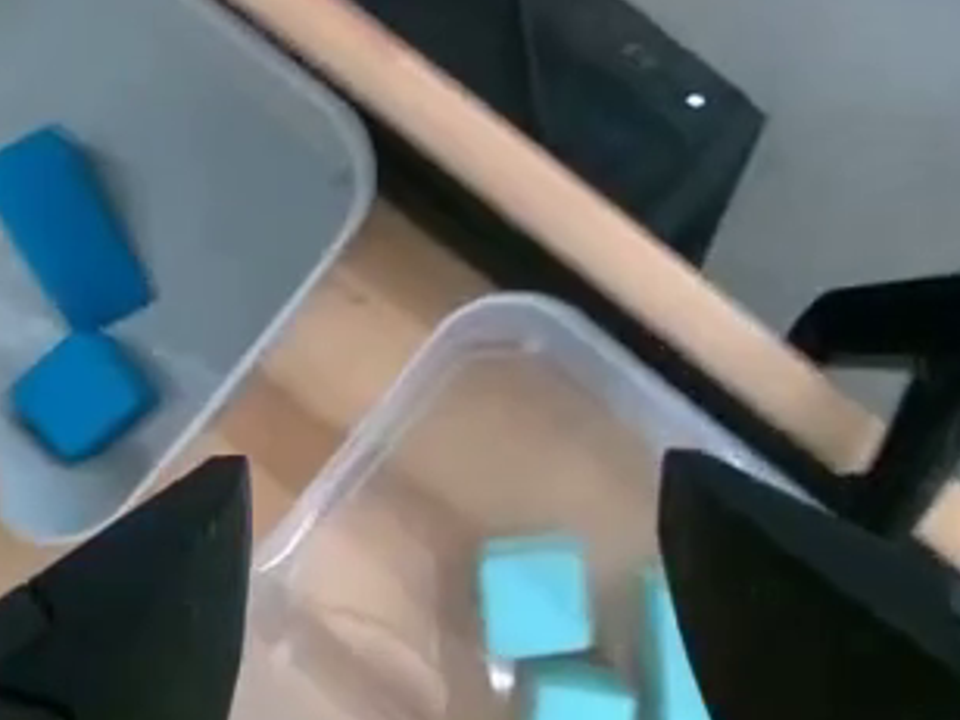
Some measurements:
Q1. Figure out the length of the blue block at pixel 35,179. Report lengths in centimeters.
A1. That's around 6.4cm.

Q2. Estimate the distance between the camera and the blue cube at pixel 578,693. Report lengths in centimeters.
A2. 29.9cm or so.

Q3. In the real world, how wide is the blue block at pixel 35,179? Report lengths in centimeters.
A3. Close to 3.3cm.

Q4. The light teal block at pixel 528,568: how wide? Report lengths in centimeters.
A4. Probably around 3.2cm.

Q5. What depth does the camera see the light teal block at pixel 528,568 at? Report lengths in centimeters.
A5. It's roughly 30.0cm from the lens.

